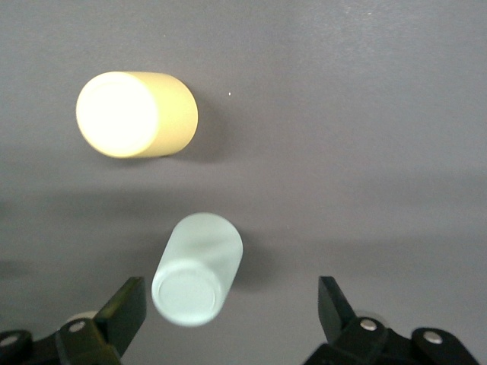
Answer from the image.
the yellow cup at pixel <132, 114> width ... 2.2 inches
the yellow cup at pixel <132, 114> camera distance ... 7.6 inches
